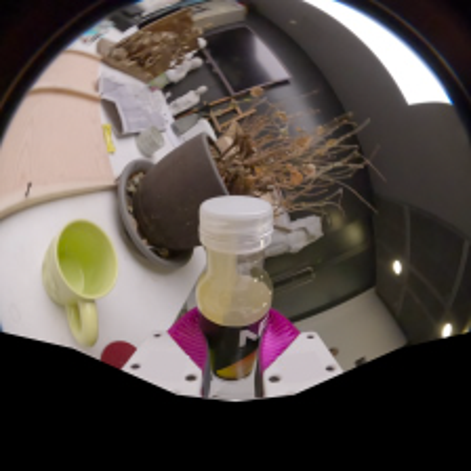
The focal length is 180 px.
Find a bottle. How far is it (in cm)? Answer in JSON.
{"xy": [234, 291], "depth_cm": 9.0}
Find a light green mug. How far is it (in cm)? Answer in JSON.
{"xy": [89, 257], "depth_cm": 16.4}
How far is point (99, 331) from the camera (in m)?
0.167
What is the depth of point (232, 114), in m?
2.011
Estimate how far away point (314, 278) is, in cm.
297.7
